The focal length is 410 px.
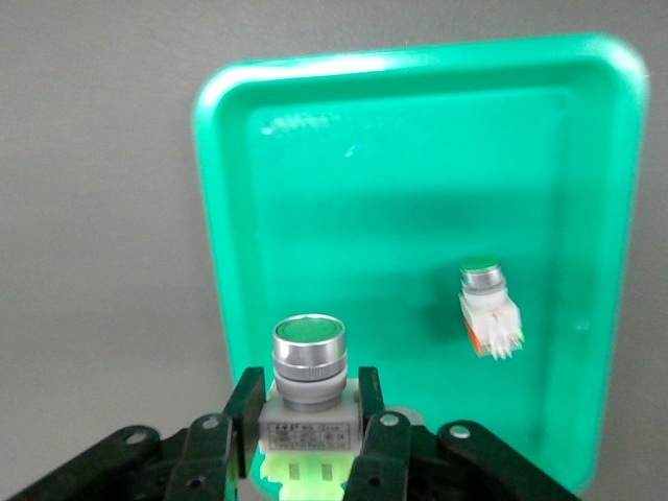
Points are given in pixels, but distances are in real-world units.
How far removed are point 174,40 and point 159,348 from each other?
22.8 cm

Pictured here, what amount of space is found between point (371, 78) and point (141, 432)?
21.4cm

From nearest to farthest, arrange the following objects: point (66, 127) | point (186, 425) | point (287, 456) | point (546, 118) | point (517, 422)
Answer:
point (287, 456) → point (546, 118) → point (66, 127) → point (517, 422) → point (186, 425)

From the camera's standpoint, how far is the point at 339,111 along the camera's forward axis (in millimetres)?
264

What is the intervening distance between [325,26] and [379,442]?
241mm

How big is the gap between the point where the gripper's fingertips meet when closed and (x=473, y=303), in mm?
147

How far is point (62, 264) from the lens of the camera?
309 millimetres

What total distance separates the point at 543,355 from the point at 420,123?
0.643 ft

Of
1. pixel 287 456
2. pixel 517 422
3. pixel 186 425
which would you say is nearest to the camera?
pixel 287 456

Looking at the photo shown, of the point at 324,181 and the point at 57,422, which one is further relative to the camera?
the point at 57,422

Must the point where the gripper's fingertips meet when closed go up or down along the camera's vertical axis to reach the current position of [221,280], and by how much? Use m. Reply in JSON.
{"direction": "up", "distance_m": 0.045}

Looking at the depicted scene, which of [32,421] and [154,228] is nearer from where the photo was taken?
[154,228]

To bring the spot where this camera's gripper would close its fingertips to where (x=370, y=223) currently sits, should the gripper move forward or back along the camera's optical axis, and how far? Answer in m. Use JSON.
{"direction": "forward", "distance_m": 0.120}

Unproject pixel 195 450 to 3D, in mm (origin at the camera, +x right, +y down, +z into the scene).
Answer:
(-36, 50, 102)

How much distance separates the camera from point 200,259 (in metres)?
0.301

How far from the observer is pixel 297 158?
0.274 metres

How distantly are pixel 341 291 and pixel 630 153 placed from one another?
200 millimetres

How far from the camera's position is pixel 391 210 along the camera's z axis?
28.0 cm

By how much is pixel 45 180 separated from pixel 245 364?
0.198 metres

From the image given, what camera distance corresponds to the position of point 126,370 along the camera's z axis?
0.334 meters

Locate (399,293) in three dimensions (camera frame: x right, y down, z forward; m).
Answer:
(0.045, 0.028, 0.297)

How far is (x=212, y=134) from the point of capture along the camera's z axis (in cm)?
24.3

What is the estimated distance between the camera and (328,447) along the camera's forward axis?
14.3cm

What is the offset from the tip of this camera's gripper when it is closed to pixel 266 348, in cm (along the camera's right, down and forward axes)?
(-4.3, 0.9, 14.4)

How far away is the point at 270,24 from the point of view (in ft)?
0.827

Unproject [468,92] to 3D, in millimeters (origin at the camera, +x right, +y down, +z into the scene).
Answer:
(83, -103, 255)

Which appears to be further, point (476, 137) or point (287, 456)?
point (476, 137)
